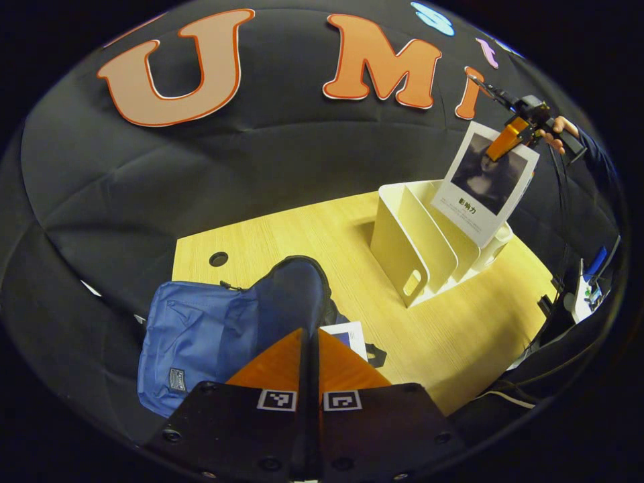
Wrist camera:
In terms of distance from the camera, does the surface at (368, 216) exceed the surface at (367, 280)? Reply YES or NO.
=> YES
Depth to the surface at (361, 278), please. No need to be exact. Use a full sentence.
=> The photo places the surface at (361, 278) at a depth of 51 centimetres.
how far between the surface at (361, 278) and the surface at (378, 331)
No need to be exact. Use a full sentence.
=> The distance separating the surface at (361, 278) and the surface at (378, 331) is roughly 15 centimetres.
